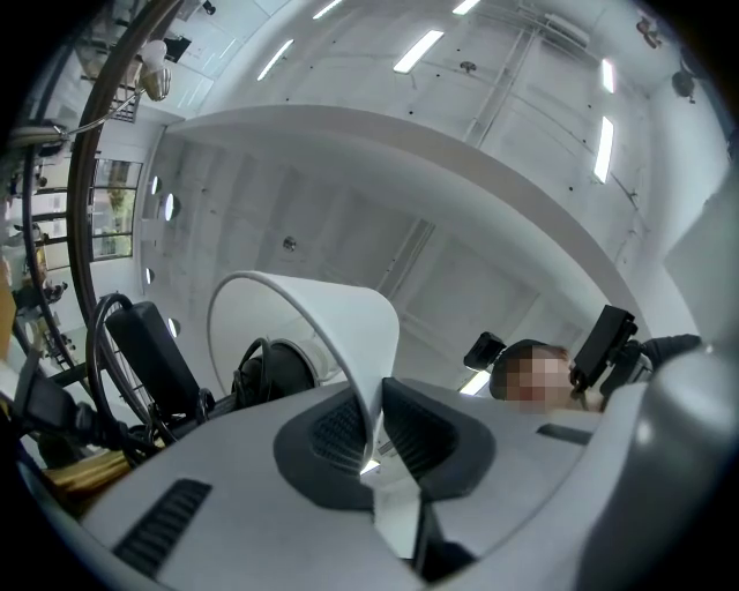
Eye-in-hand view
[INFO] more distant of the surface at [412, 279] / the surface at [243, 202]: the surface at [243, 202]
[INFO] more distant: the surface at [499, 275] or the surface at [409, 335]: the surface at [409, 335]
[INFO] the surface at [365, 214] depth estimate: 7 ft
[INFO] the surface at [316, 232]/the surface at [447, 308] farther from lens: the surface at [316, 232]
